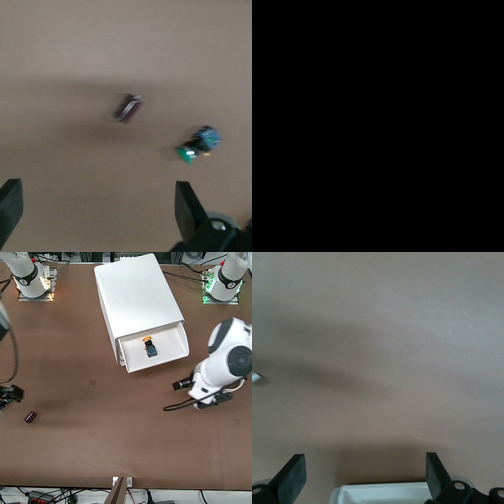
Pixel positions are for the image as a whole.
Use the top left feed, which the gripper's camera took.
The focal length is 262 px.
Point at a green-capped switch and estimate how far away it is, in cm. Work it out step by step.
Position in the image: (197, 143)
Endpoints: (183, 159), (217, 132)
Apparent size = √((217 - 183)² + (159 - 132)²) = 43 px
Physical size ≈ 8.5 cm
Depth = focal length · physical size / apparent size = 262 · 8.5 / 43 = 51.8 cm
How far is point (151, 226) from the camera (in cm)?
52.4
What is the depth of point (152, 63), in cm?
49.3
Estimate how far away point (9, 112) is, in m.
0.487
